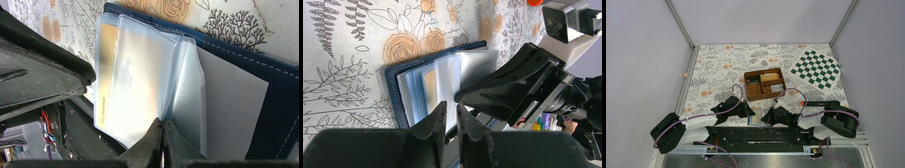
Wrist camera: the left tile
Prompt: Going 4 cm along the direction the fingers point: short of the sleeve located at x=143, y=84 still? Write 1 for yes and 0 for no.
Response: 0

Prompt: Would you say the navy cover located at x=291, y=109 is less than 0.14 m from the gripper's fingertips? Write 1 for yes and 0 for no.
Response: 1

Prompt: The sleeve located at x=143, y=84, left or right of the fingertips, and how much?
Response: 0.014 m to the left or so.

